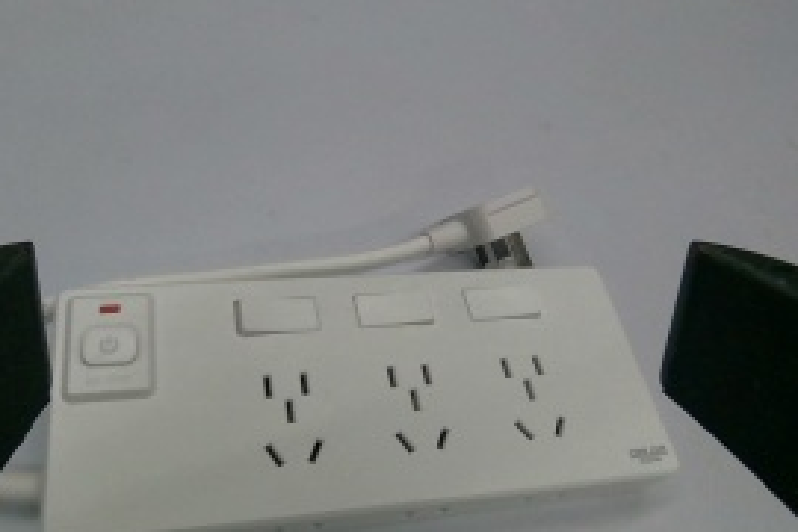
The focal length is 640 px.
The true width of the power strip is 8.6 cm.
Along its longest axis, the power strip measures 21.0 cm.
